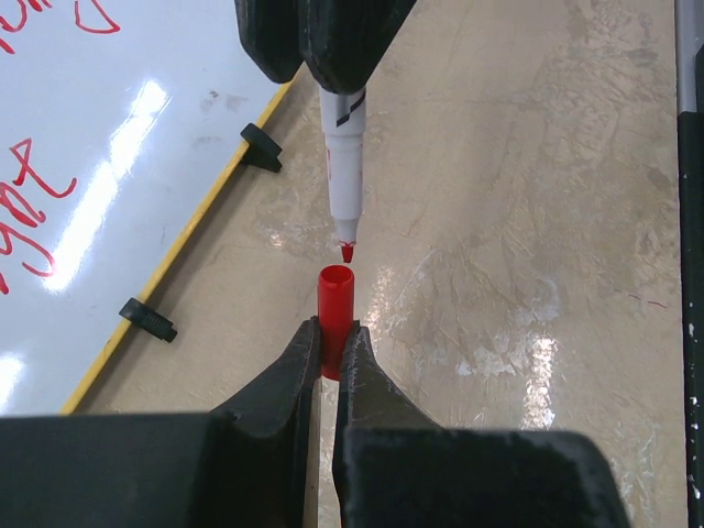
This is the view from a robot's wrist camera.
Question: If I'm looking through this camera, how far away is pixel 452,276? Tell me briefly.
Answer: That's 28.9 cm.

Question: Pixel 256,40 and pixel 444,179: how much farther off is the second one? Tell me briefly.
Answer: Around 24.4 cm deeper.

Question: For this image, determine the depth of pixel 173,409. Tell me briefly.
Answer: 27.7 cm, roughly.

